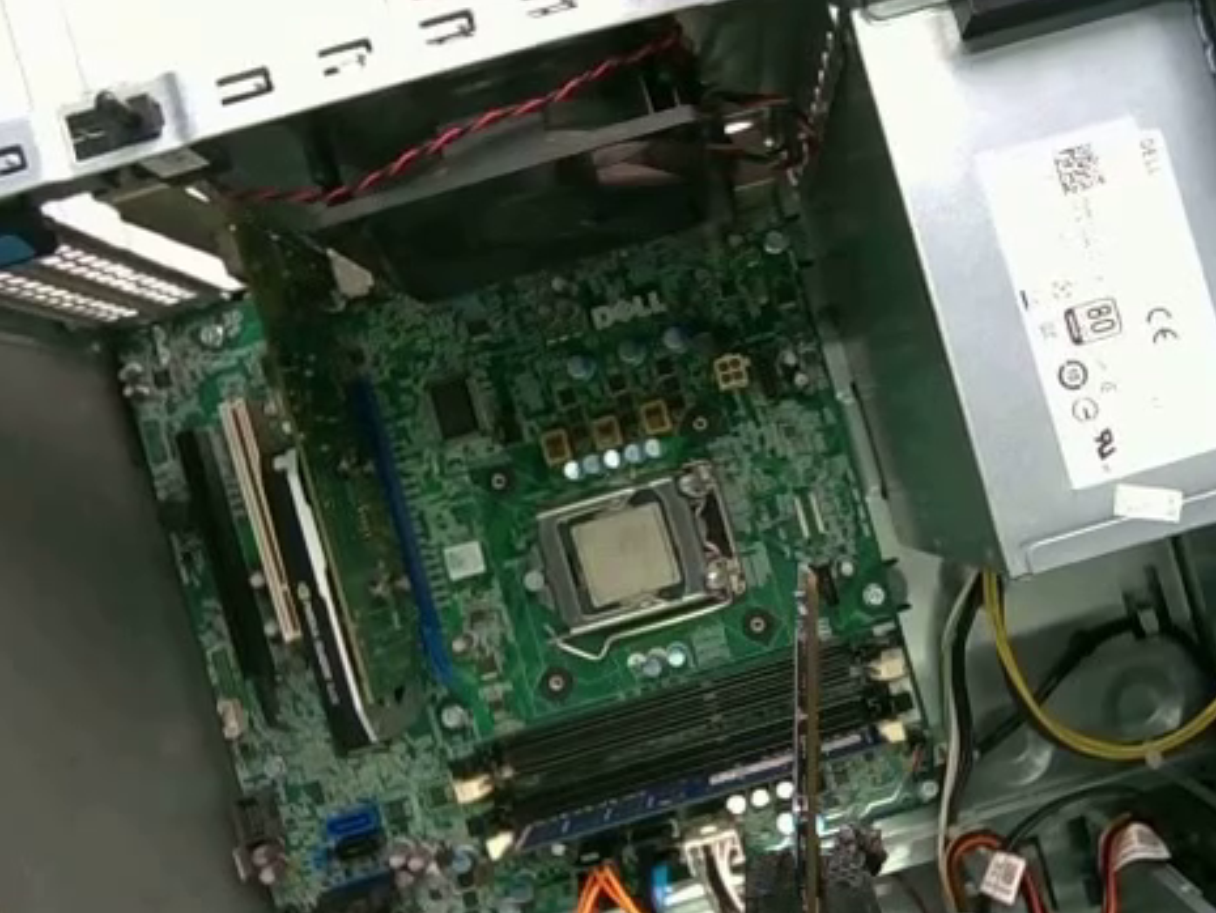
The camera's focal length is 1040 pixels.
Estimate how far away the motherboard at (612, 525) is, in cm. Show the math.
Physical size ~ 24.3 cm
Edge pixels: (196, 628), (853, 466)
Size in the image = sqrt((853 - 196)**2 + (628 - 466)**2) = 677 px
Distance from the camera = focal length * physical size / size in the image = 1040 * 24.3 / 677 = 37.3 cm
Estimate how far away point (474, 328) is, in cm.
37.0
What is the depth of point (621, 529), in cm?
36.7
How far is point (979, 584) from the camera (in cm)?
36.3
